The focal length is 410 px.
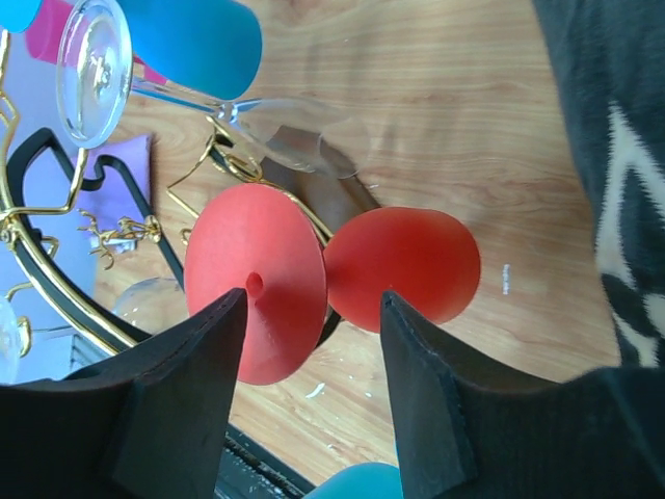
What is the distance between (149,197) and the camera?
64.2 centimetres

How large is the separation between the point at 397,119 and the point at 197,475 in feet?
1.200

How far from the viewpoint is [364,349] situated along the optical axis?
16.83 inches

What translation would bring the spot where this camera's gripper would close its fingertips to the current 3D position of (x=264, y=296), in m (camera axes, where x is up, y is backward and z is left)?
(0.001, 0.000, 0.017)

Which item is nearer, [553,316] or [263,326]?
[263,326]

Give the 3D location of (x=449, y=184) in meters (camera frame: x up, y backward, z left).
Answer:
(0.057, -0.370, -0.110)

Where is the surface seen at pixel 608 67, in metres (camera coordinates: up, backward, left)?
(0.065, -0.145, -0.101)

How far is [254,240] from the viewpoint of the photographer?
0.150 metres

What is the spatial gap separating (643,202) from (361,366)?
33.4cm

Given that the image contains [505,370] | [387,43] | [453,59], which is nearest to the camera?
[505,370]

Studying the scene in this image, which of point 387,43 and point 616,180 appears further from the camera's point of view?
point 387,43

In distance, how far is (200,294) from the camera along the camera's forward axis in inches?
6.61

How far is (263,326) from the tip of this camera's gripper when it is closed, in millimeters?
20

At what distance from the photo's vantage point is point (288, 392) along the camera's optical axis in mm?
493

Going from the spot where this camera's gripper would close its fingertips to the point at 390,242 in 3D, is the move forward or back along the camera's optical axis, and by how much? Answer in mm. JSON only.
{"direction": "forward", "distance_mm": 58}

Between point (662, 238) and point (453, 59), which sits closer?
point (662, 238)

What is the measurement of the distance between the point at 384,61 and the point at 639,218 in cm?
32.2

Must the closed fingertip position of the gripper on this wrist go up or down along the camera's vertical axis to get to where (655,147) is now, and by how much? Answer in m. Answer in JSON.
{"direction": "up", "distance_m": 0.051}

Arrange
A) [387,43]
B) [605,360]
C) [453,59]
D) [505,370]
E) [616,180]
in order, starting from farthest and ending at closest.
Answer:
[387,43] → [453,59] → [605,360] → [616,180] → [505,370]

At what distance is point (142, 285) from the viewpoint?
36.0cm

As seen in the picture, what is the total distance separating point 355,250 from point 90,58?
0.503 feet

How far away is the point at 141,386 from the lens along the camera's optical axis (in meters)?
0.067

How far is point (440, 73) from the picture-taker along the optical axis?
0.373 metres

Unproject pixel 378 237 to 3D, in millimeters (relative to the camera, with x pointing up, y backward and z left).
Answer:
(5, -208, -25)

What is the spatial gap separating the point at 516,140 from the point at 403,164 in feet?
0.340

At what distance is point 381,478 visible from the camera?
0.266m
